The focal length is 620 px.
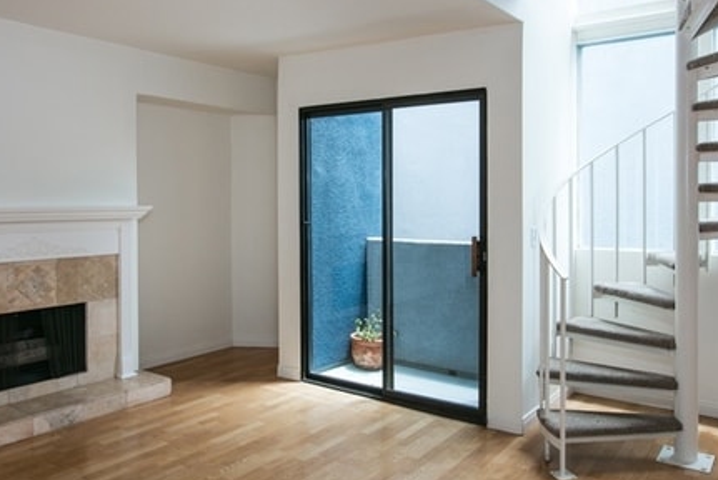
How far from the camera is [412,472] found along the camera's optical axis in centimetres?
320

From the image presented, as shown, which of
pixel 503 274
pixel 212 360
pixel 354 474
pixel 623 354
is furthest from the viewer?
pixel 212 360

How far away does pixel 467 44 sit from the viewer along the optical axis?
3.76 m

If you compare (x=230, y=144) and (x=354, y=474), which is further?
(x=230, y=144)

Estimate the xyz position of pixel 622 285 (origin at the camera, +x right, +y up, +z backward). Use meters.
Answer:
(1.61, -0.28, -3.85)

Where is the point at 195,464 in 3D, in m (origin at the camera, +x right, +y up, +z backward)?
(-0.84, -1.15, -3.28)

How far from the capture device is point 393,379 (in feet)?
14.1

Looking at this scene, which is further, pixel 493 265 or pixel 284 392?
pixel 284 392

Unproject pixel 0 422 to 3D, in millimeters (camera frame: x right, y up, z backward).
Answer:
(-1995, -1012, -3517)

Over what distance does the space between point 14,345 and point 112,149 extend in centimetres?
140

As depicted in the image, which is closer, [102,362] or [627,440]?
[627,440]

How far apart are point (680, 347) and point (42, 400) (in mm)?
3708

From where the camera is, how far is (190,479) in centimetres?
311

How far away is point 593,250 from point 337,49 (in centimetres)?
229

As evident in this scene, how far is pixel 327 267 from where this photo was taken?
460 centimetres

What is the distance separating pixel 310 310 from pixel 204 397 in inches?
37.9

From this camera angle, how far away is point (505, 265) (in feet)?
12.2

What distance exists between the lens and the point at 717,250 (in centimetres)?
398

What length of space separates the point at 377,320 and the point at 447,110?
154cm

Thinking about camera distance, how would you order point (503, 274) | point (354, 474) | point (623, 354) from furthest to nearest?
point (623, 354) > point (503, 274) > point (354, 474)

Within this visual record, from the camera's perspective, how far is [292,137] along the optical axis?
15.2ft

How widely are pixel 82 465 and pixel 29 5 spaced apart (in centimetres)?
248

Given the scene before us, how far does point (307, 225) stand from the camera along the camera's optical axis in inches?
182
